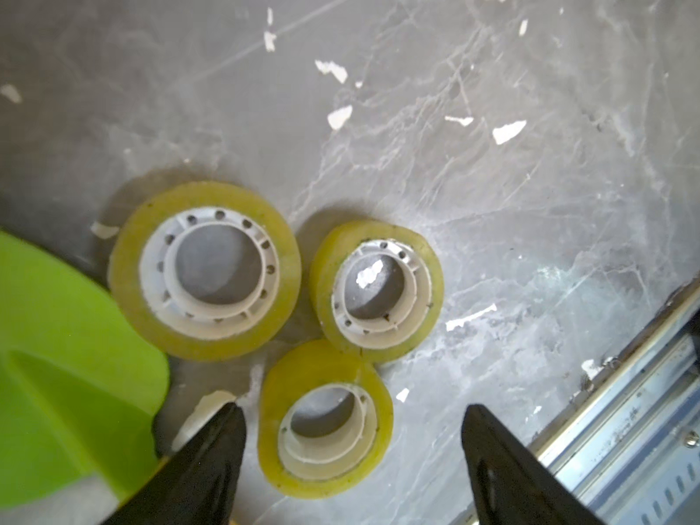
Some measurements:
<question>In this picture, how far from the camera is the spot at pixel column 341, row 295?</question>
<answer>approx. 3.8 in</answer>
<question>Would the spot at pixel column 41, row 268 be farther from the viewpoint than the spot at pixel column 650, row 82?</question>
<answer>no</answer>
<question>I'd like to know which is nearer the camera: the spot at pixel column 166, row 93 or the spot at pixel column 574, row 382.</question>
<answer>the spot at pixel column 166, row 93</answer>
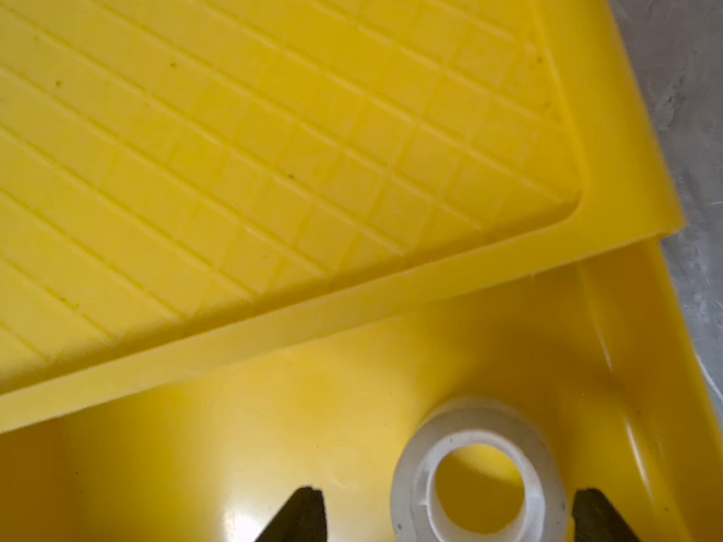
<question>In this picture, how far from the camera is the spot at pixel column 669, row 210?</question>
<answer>approx. 2.5 in</answer>
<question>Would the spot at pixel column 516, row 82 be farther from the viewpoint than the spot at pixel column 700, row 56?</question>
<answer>no</answer>
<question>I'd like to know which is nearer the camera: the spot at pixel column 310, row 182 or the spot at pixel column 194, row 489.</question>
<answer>the spot at pixel column 310, row 182</answer>
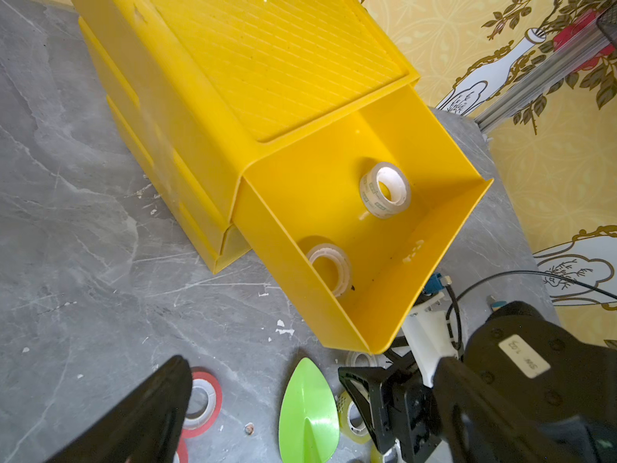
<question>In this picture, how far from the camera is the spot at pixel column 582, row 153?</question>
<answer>approx. 22.3 in</answer>
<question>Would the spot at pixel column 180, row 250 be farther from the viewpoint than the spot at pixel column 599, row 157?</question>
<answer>no</answer>
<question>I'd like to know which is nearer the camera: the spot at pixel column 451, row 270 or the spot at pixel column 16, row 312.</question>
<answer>the spot at pixel column 16, row 312</answer>
